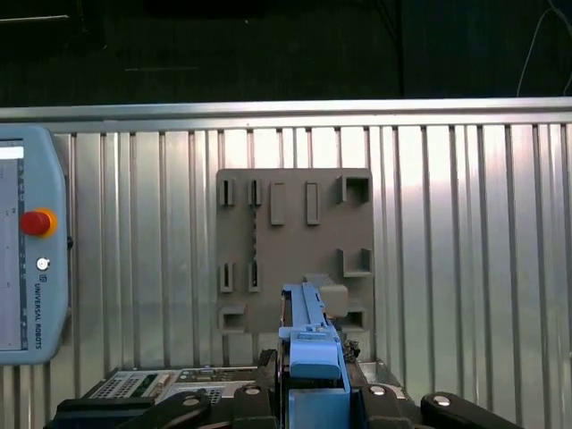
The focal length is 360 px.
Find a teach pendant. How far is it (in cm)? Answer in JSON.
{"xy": [27, 242], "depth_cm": 42.6}
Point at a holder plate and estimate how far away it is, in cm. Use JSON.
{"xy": [295, 242], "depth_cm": 46.7}
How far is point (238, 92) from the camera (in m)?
1.298
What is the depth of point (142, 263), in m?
0.469
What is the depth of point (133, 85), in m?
1.289
